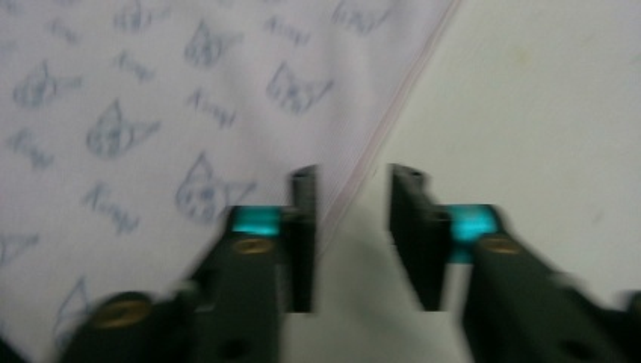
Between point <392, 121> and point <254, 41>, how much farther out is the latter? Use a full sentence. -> The difference in camera distance, point <254, 41> minus point <392, 121>, is 3.4 centimeters.
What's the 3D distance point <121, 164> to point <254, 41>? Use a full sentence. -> The actual distance between point <121, 164> and point <254, 41> is close to 9.6 centimeters.
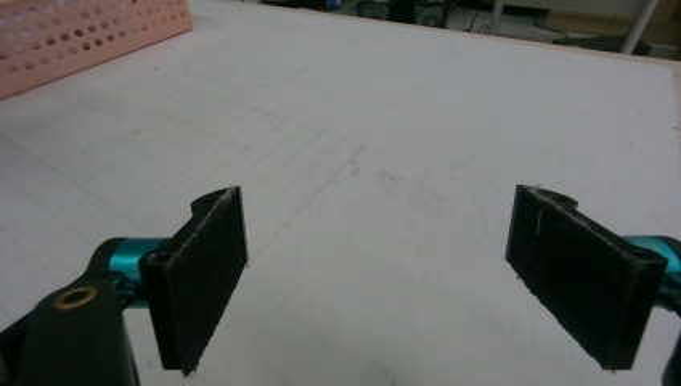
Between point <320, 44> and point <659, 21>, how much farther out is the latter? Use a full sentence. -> The difference in camera distance, point <659, 21> minus point <320, 44>, is 129.9 centimeters.
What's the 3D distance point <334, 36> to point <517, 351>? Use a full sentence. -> The actual distance between point <334, 36> and point <517, 351> is close to 41.6 centimeters.
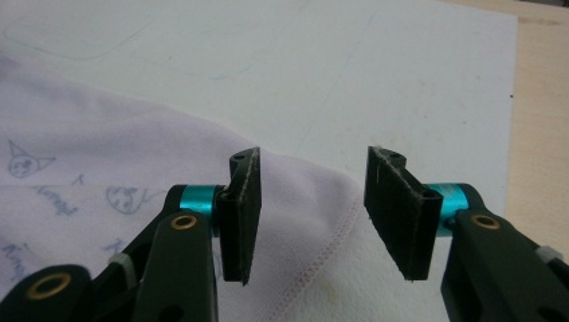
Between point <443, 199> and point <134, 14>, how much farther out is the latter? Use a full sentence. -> The difference in camera distance, point <134, 14> minus point <443, 199>, is 24.1 centimeters.
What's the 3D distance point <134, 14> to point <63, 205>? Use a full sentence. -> The actual distance between point <134, 14> and point <63, 205> is close to 23.0 centimeters.
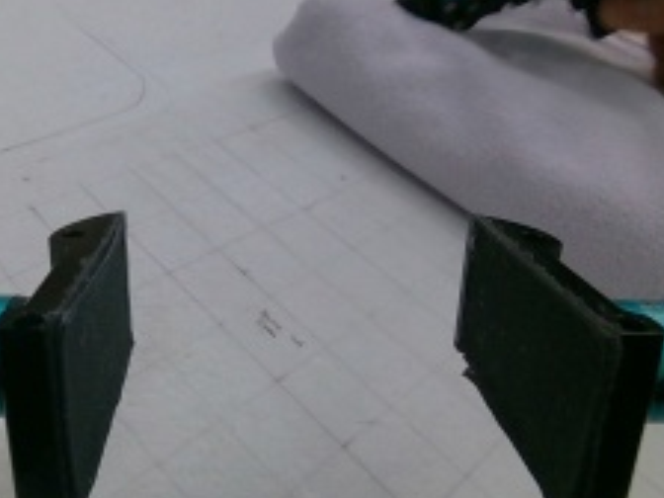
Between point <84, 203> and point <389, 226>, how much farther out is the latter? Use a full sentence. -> The difference in camera distance, point <389, 226> minus point <84, 203>, is 3.2 centimeters.
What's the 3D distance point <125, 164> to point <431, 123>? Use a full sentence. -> The actual distance between point <125, 164> and point <431, 123> is close to 11.3 centimeters.
